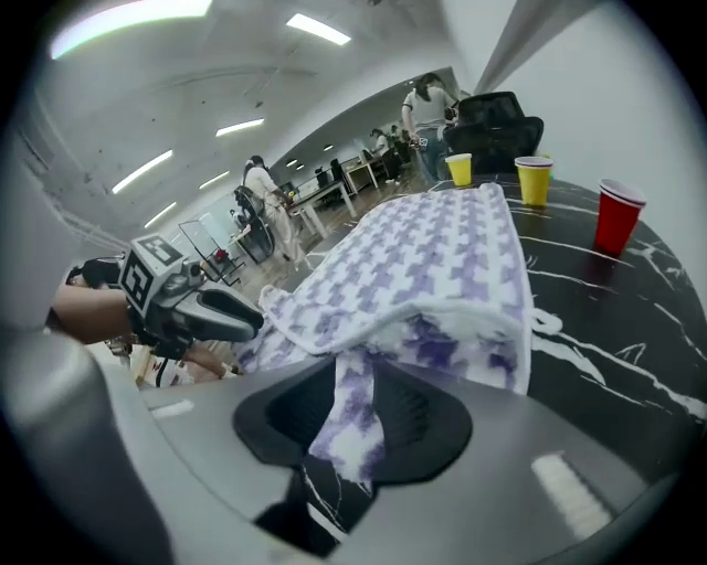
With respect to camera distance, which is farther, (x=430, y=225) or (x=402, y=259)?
(x=430, y=225)

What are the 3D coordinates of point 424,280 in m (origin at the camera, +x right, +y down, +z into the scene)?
(0.082, 0.006, 0.194)

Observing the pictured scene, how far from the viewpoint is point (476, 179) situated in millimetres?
392

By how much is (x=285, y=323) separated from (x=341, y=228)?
0.350m

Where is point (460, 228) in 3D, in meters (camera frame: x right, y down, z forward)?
(0.166, -0.076, 0.239)

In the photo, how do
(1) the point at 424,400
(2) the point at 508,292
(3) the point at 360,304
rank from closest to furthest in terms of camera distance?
(1) the point at 424,400, (2) the point at 508,292, (3) the point at 360,304

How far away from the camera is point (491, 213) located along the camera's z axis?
0.775 feet

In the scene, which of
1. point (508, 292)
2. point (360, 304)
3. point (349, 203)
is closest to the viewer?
point (508, 292)

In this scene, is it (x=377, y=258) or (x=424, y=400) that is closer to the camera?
(x=424, y=400)

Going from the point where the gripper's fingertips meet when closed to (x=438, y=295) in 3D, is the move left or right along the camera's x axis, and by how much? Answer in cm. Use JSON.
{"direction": "right", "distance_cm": 9.5}

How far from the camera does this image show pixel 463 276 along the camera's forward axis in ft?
0.570

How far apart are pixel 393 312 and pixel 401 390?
0.072 meters

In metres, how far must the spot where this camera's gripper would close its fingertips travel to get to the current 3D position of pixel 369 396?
0.054

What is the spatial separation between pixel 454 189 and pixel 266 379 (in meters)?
0.544

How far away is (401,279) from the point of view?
0.212 meters

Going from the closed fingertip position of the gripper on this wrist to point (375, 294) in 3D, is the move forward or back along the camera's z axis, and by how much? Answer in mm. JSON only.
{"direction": "forward", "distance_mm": 106}

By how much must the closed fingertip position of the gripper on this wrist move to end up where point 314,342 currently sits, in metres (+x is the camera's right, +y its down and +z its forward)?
(-0.043, 0.023, 0.071)

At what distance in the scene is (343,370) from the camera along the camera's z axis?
0.146 meters

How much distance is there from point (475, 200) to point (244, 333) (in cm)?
46.3

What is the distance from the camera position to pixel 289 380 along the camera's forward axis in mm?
69

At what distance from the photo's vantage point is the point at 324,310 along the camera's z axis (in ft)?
0.721

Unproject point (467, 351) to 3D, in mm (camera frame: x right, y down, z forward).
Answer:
(90, 62, 114)

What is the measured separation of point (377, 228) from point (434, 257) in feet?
0.584

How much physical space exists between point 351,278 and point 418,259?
0.105 meters

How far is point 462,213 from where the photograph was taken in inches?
10.66

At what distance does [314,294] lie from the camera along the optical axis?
273 mm

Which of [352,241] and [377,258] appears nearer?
[377,258]
